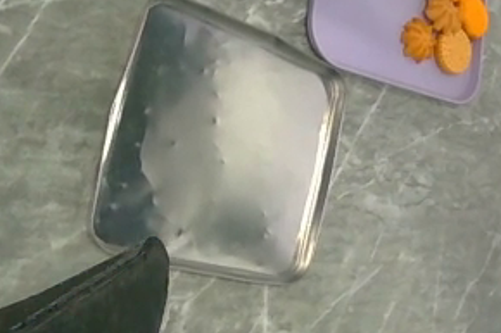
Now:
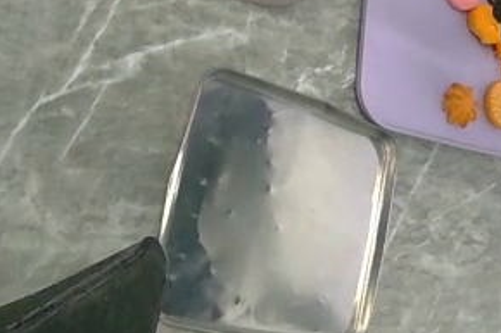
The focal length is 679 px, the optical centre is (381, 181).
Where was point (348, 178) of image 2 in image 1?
[295, 114]
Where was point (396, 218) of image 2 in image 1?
[342, 157]
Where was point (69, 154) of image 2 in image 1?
[5, 74]
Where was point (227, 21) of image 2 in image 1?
out of view
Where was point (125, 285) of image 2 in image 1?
on the gripper
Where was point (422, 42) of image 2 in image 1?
out of view
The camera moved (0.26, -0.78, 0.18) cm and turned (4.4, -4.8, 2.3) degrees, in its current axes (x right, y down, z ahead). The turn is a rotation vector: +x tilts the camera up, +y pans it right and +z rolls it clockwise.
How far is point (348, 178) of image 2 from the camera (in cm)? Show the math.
In image 1: (295, 114)
Lens distortion: small
With the camera's turn undone = (295, 114) rotated by (-4.4, 4.8, -2.3) degrees = (351, 169)
Shift in y = 169 − 178 = -9 px, too small to triangulate
Depth by eye ≈ 56.2 cm
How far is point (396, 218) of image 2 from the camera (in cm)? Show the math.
In image 1: (342, 157)
Lens distortion: small
With the camera's turn undone = (342, 157) rotated by (-4.4, 4.8, -2.3) degrees = (399, 210)
Shift in y = 210 − 218 = -8 px, too small to triangulate
Depth by eye ≈ 59.3 cm
